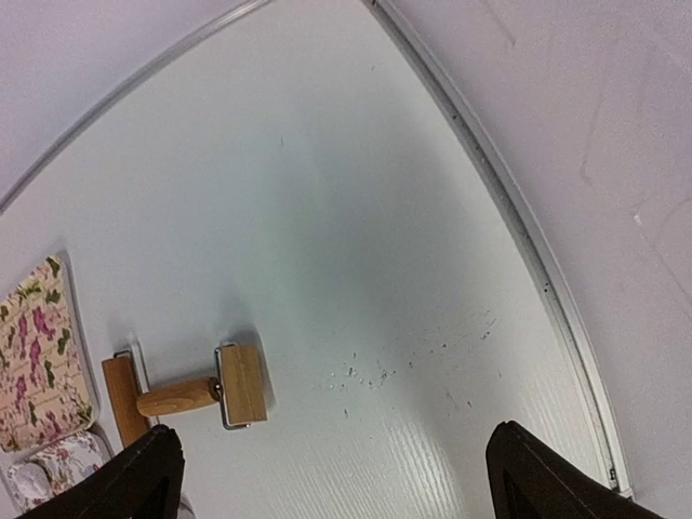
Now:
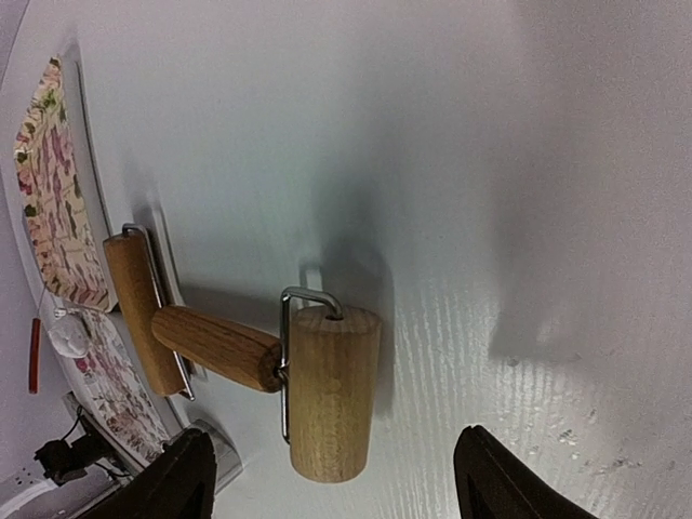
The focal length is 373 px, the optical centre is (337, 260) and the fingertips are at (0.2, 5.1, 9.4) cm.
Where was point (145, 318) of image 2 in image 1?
[129, 404]
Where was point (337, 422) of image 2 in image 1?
[246, 384]
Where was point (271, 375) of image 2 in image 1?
[213, 390]
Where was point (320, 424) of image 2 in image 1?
[239, 387]
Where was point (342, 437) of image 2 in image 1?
[250, 392]
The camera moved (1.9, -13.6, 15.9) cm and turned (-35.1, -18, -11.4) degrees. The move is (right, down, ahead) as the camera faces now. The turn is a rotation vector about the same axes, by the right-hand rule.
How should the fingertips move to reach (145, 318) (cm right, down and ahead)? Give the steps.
Same point in image 1: (129, 404)
Lens distortion: too large to triangulate
Estimated depth ≈ 19.5 cm
Right of the camera ≈ -11.2 cm
Down from the camera ≈ 3.4 cm
From the fingertips = (right, down, depth) − fingertips = (-11.2, 3.4, 19.5) − (0.2, 5.1, 9.4) = (-11.4, -1.7, 10.1) cm
If I closed now, would that point be between the fingertips? no
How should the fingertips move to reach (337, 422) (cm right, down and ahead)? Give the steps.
Same point in image 1: (246, 384)
Lens distortion: small
Corrected for the turn = (246, 384) rotated by (35.1, 18, 11.4) degrees = (369, 139)
Shift in y = 139 − 422 = -283 px
Pixels from centre = 139 − 260 = -121 px
Depth = (focal length × move down − pixels from centre × move ahead) / shift = (373 × (-13.6) − (-121) × 15.9) / (-283) = (-5072.8 − (-1923.9)) / (-283) = -3148.9 / (-283) = 11.1 cm
Right of the camera ≈ 0.0 cm
Down from the camera ≈ 5.1 cm
From the fingertips = (right, down, depth) − fingertips = (0.0, 5.1, 11.1) − (0.2, 5.1, 9.4) = (-0.2, 0.0, 1.7) cm
If I closed now, would that point be between the fingertips? no
